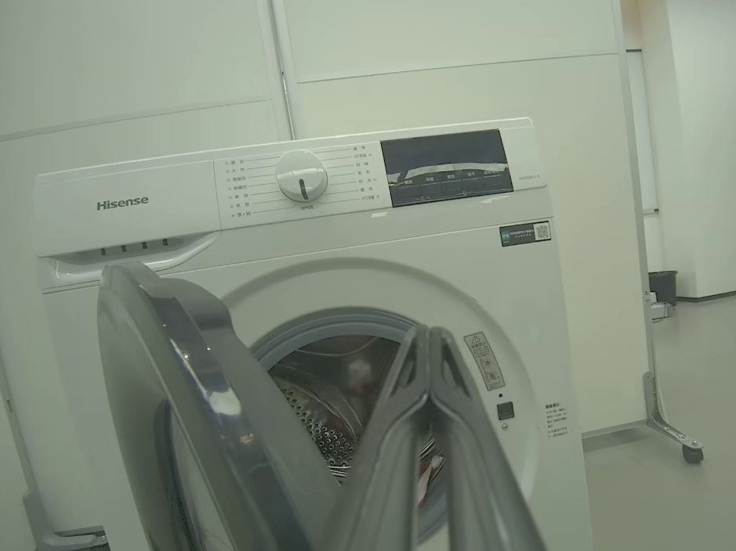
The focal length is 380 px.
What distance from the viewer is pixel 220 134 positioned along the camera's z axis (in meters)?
1.032

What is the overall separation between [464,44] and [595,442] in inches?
49.48

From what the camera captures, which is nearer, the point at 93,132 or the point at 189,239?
the point at 189,239

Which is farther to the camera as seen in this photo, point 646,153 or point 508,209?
point 646,153

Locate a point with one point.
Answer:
(425, 333)

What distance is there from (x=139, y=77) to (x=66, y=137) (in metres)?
0.230

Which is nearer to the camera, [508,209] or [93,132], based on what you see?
[508,209]

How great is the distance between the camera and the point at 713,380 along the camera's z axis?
1348 millimetres

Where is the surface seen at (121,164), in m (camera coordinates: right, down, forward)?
(-0.269, -0.122, 0.461)

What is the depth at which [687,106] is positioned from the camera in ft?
7.978

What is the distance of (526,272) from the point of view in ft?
1.418

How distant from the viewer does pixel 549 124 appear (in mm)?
1008

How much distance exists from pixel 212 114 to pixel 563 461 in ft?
3.521

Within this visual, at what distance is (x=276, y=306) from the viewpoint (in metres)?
0.456

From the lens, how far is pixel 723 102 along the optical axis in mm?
2415

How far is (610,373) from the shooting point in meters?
1.044

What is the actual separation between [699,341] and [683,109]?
171.7 cm

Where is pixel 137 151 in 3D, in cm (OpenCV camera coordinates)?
(-56.2, -30.5, 102.8)
